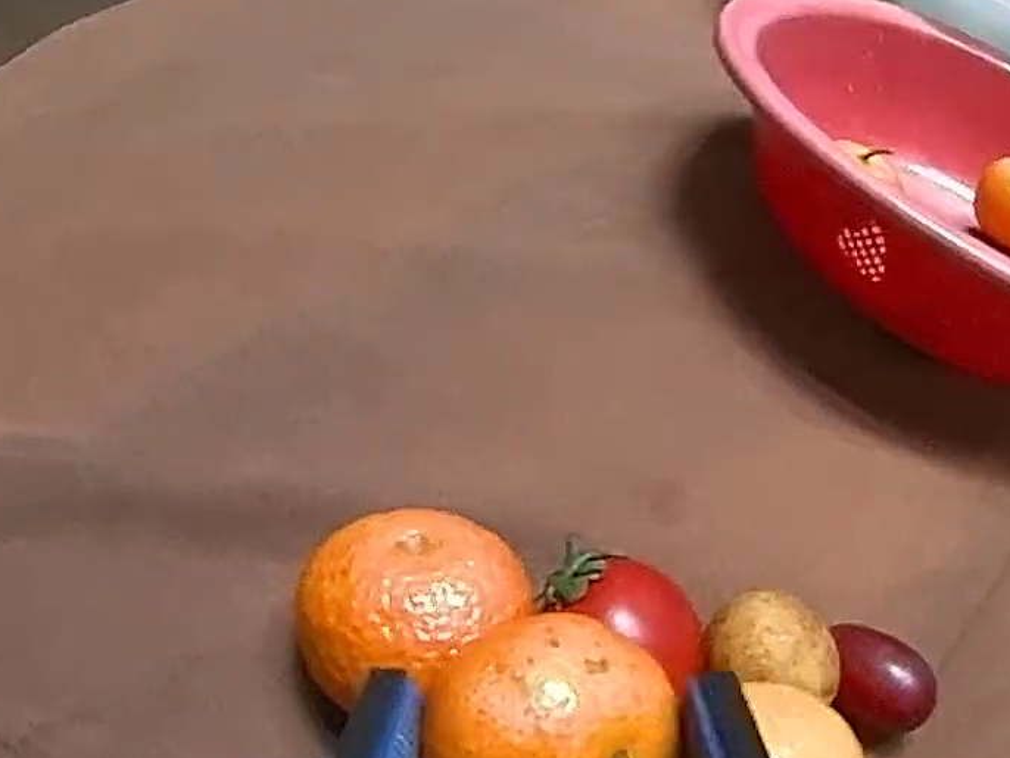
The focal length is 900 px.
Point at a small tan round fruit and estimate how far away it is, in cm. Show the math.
Pixel: (769, 639)
Opposite edges: (710, 621), (838, 656)
Apparent span = √((838 − 710)² + (656 − 621)²) = 133 px
Actual span ≈ 2.5 cm
Depth = focal length × actual span / apparent span = 900 × 2.5 / 133 = 16.9 cm
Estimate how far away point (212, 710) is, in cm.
15.0
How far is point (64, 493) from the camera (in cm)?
17.0
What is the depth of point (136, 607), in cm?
15.9
